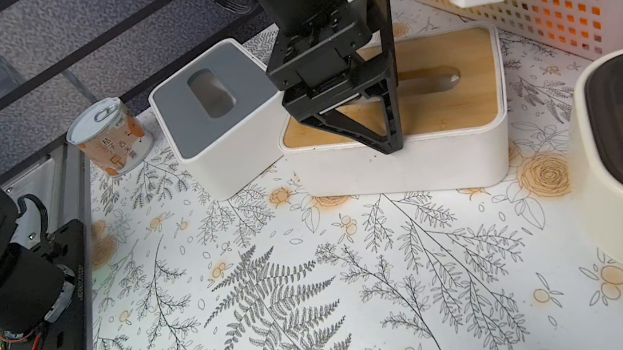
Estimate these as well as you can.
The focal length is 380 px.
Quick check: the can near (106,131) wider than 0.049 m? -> Yes.
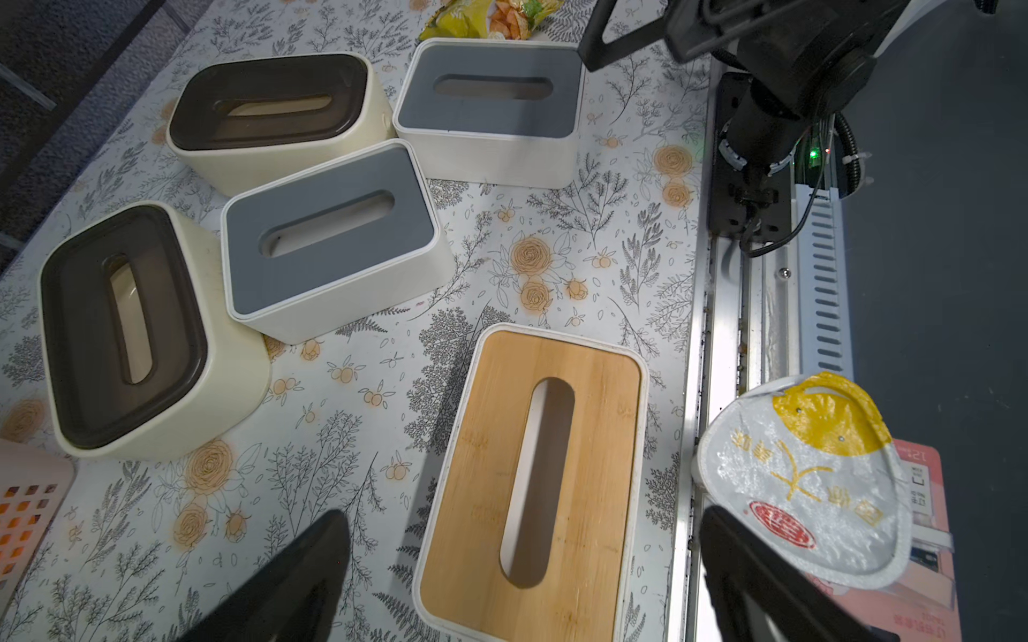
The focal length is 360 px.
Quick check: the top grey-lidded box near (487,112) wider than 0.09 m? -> Yes.
